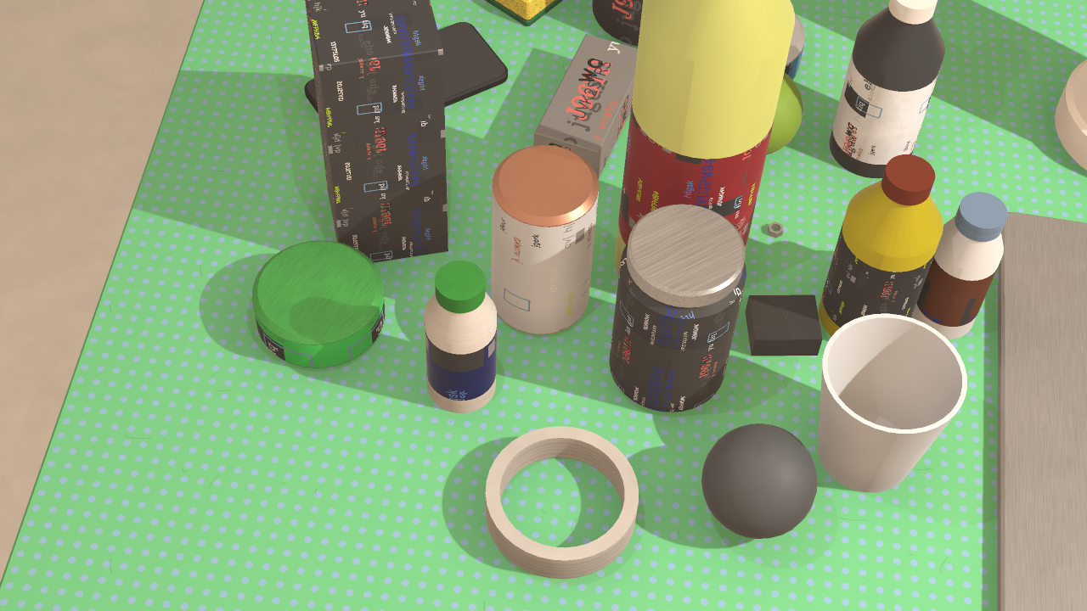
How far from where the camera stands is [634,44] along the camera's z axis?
1.214 meters

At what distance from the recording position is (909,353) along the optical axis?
0.978 metres

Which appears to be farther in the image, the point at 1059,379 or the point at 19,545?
the point at 1059,379

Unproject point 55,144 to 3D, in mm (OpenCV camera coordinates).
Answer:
(-701, -231, 2277)

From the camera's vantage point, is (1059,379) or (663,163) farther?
(1059,379)

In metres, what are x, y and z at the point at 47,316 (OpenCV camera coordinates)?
(-0.655, 0.015, 2.098)

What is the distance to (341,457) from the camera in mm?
997

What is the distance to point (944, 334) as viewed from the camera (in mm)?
1062

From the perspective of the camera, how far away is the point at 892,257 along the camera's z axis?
3.206 feet

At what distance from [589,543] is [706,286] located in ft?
0.549

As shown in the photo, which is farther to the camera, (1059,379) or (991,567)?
(1059,379)

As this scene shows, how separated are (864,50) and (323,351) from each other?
1.365 feet

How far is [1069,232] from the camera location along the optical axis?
3.642 ft

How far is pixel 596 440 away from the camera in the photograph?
0.982 m

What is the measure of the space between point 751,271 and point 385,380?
0.264m

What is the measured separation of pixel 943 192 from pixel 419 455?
0.432 m

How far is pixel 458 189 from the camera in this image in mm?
1131
